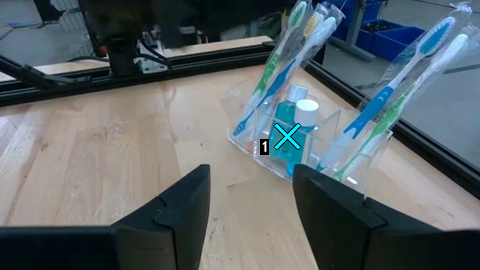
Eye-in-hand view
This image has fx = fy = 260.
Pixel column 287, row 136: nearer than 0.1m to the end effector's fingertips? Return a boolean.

false

